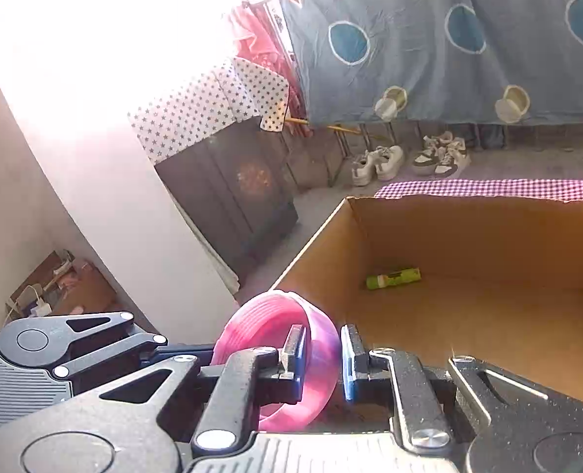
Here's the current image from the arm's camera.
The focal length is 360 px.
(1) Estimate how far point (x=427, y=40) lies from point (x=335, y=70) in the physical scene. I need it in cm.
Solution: 45.8 cm.
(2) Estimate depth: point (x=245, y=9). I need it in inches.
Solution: 61.8 in.
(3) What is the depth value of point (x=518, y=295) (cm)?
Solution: 33.9 cm.
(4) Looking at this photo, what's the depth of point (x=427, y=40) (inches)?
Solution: 48.9 in.
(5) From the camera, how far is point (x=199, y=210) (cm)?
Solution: 118.1 cm.
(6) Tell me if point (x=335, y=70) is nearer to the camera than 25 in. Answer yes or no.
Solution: No.
